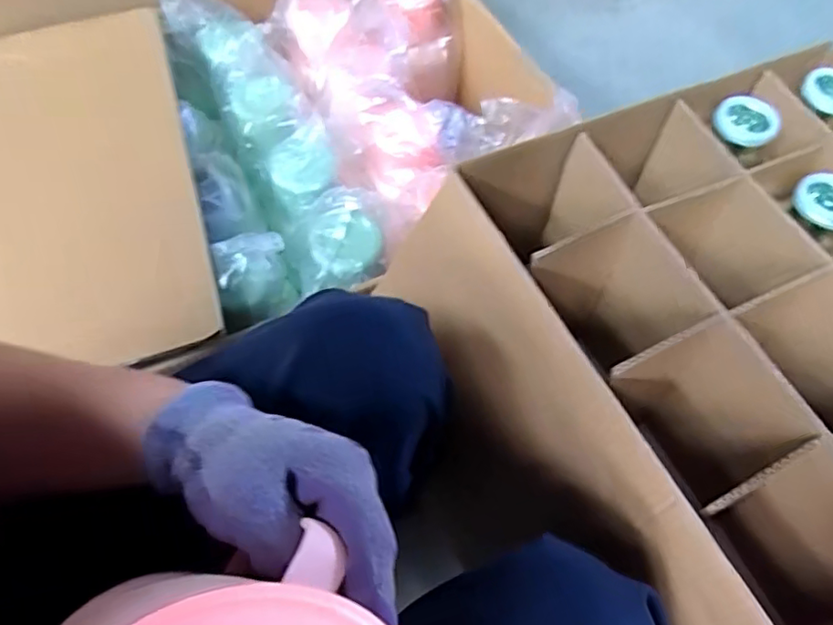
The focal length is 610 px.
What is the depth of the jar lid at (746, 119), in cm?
57.9
